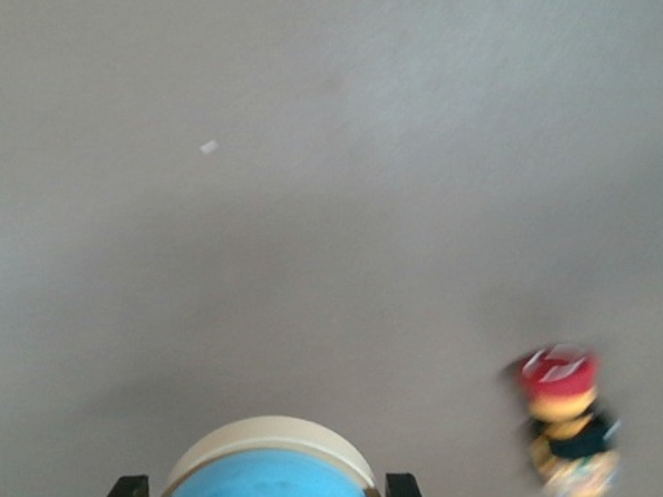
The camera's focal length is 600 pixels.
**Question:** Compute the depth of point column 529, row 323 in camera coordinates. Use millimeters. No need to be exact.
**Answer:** Approximately 329 millimeters.

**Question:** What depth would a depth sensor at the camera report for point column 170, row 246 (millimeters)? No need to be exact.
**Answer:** Approximately 316 millimeters.

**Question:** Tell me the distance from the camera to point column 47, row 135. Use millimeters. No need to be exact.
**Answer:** Approximately 306 millimeters.

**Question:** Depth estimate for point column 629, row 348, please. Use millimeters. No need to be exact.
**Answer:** Approximately 333 millimeters.

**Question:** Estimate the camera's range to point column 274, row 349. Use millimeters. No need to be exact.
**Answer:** Approximately 326 millimeters.

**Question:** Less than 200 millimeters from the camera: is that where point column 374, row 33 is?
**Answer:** No.

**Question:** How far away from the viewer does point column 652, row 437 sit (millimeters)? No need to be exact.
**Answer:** Approximately 341 millimeters.

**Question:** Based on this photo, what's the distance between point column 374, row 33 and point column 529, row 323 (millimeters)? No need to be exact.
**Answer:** Approximately 173 millimeters.

